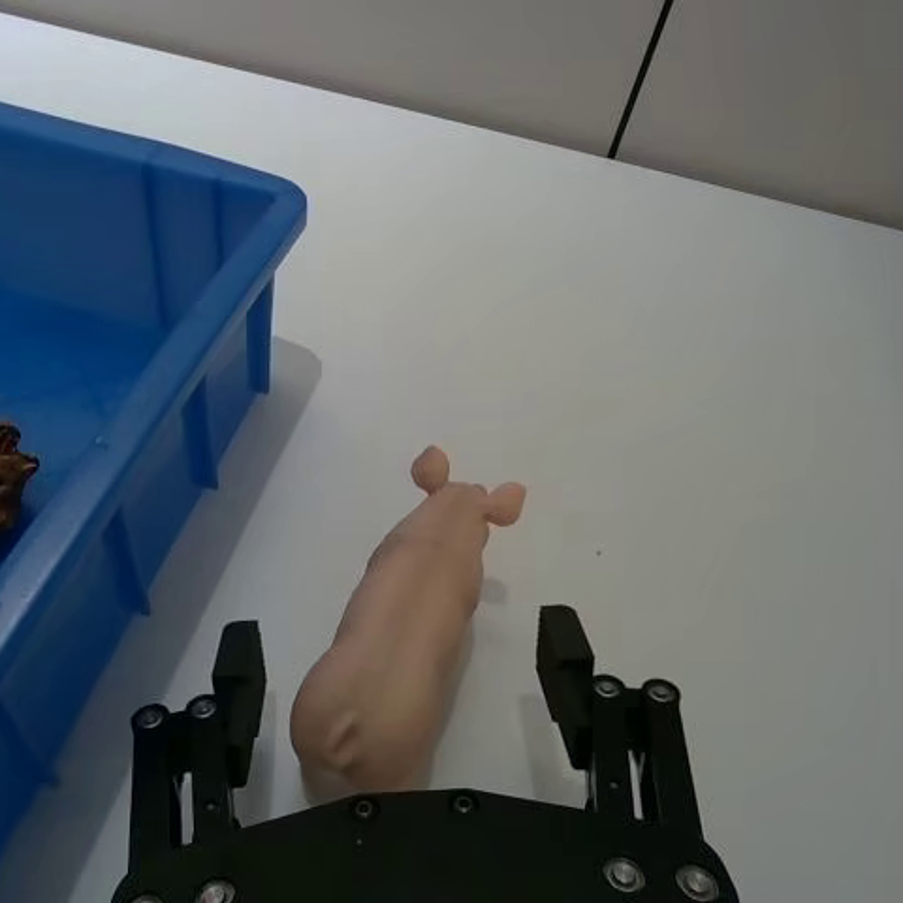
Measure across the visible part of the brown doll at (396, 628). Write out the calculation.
Real span ≈ 2.7 cm
Opposite edges: (347, 611), (460, 651)
Span in pixels = √((460 - 347)² + (651 - 611)²) = 120 px
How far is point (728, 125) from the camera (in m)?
0.418
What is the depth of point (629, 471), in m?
0.270
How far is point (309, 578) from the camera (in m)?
0.221
